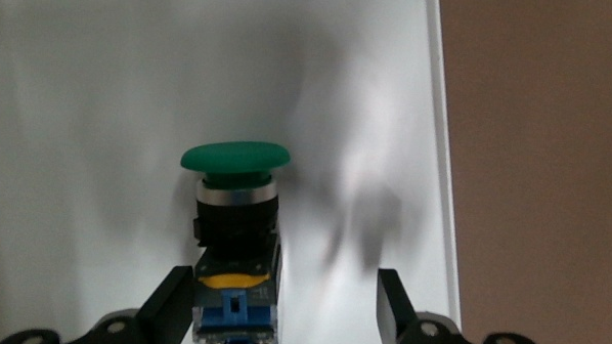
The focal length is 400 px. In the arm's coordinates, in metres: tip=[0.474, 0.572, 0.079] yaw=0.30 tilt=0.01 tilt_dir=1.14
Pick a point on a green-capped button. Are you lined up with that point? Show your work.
Green-capped button: pixel (241, 164)
Where the gripper would land: (288, 285)
Offset right in the image ≈ -0.016 m
Offset up in the image ≈ 0.053 m
Image right, in the arm's axes = (cos(yaw), sin(yaw)) = (cos(0.30), sin(0.30)) = (0.955, 0.296)
Image up, in the arm's axes = (-sin(yaw), cos(yaw)) = (-0.296, 0.955)
Move = offset right × image right + offset up × image up = -0.016 × (0.955, 0.296) + 0.053 × (-0.296, 0.955) = (-0.031, 0.046) m
New position = tip + move = (0.474, 0.572) + (-0.031, 0.046) = (0.443, 0.618) m
Length of the move = √((-0.031)² + 0.046²) = 0.055 m
Lined up (within 0.02 m)? 0.055 ≥ 0.02, so no
